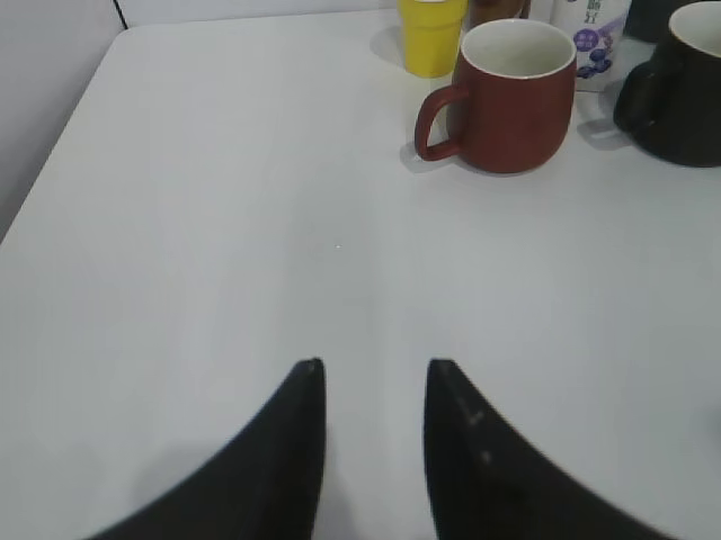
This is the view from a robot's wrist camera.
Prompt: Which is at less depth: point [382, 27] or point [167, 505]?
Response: Point [167, 505].

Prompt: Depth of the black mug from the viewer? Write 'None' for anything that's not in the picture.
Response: Approx. 37.9 centimetres.

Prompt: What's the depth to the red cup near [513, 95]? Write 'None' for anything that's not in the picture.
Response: Approx. 36.4 centimetres.

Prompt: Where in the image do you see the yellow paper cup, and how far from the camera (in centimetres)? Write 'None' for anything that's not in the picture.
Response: [430, 34], 47.5 centimetres

